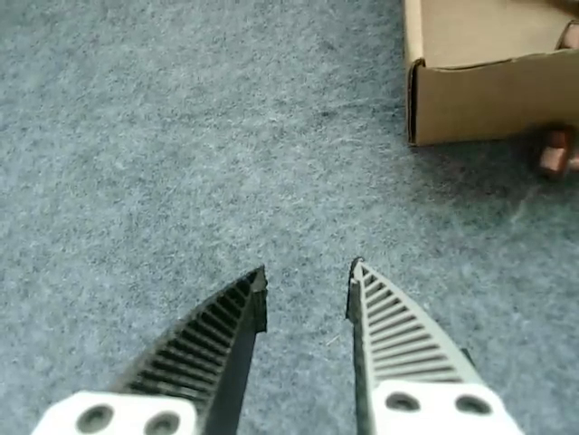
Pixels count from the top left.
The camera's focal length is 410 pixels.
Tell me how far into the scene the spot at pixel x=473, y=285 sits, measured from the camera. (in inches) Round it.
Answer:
approx. 6 inches
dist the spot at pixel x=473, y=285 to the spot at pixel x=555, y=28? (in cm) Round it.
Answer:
approx. 12 centimetres
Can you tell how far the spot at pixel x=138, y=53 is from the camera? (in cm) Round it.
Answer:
approx. 24 centimetres
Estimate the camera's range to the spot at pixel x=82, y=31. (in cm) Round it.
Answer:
approx. 26 centimetres
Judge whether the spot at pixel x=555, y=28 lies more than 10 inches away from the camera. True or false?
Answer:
false
